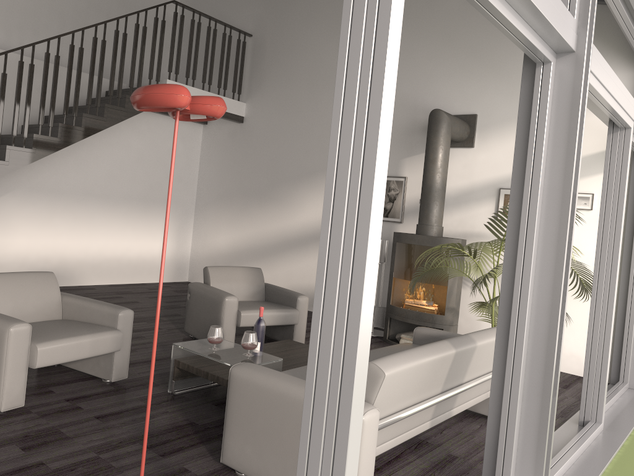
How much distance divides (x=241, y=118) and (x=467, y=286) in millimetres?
4480

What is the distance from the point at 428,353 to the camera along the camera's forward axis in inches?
109

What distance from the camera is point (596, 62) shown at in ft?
9.52

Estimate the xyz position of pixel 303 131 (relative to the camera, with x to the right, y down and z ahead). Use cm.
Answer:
(-19, -124, 794)

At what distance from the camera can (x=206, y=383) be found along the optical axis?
4074 millimetres

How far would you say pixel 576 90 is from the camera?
2572mm

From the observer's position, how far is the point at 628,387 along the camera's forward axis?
5.10 meters

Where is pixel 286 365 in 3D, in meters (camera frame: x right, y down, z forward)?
(-0.21, 1.06, 3.90)

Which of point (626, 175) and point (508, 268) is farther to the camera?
point (626, 175)

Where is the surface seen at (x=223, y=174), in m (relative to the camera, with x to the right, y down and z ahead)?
(-1.52, -0.69, 8.95)

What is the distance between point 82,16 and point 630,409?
348 inches

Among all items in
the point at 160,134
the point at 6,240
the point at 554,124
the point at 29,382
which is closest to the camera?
the point at 554,124

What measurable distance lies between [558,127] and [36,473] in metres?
2.96

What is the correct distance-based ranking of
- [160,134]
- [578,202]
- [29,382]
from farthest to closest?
1. [160,134]
2. [578,202]
3. [29,382]

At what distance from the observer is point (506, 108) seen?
20.0 feet

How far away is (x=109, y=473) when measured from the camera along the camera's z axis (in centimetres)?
264

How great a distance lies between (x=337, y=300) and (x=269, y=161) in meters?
7.07

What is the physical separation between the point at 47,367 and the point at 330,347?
3501 mm

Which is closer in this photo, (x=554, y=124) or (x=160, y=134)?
(x=554, y=124)

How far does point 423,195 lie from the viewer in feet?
19.5

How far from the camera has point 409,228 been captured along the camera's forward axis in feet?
22.2

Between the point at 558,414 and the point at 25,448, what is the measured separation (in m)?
3.65

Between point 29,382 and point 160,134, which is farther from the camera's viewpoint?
point 160,134
